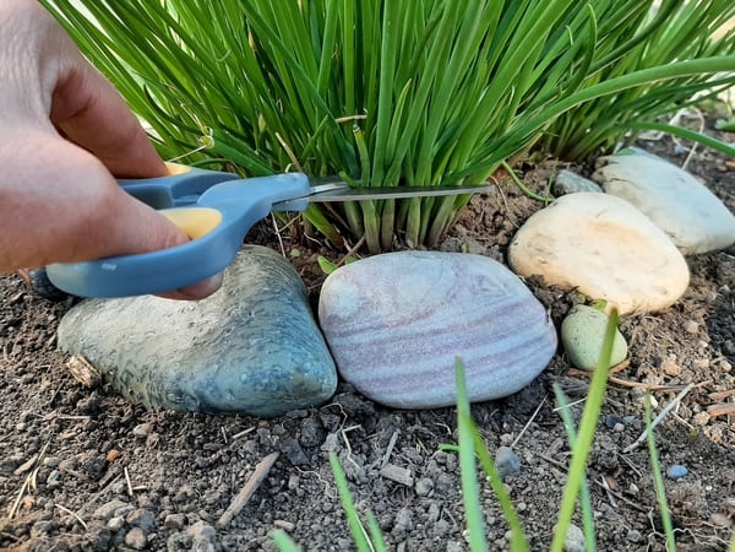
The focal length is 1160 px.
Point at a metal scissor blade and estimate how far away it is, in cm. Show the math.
Pixel: (388, 193)
Endpoints: (305, 198), (494, 188)
Span in pixels = √((494 − 305)² + (198 − 188)²) = 189 px
Real span ≈ 8.0 cm
Distance = focal length × real span ÷ span in pixels = 1160 × 8.0 ÷ 189 = 49.1 cm
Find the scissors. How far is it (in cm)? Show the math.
Pixel: (212, 226)
Endpoints: (50, 277), (491, 185)
Span in pixels = √((491 − 50)² + (277 − 185)²) = 450 px
Real span ≈ 16.7 cm
Distance = focal length × real span ÷ span in pixels = 1160 × 16.7 ÷ 450 = 43.0 cm
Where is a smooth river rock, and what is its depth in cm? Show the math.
Pixel: (211, 345)
Endpoints: (59, 342), (324, 342)
Span in pixels = 324 − 59 = 265 px
Real span ≈ 11.4 cm
Distance = focal length × real span ÷ span in pixels = 1160 × 11.4 ÷ 265 = 49.9 cm
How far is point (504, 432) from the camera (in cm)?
50.4
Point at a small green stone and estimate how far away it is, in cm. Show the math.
Pixel: (589, 337)
Endpoints: (567, 314), (615, 363)
Span in pixels = √((615 − 567)² + (363 − 314)²) = 69 px
Real span ≈ 3.1 cm
Distance = focal length × real span ÷ span in pixels = 1160 × 3.1 ÷ 69 = 52.1 cm
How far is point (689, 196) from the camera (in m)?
0.64
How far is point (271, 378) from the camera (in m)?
0.48
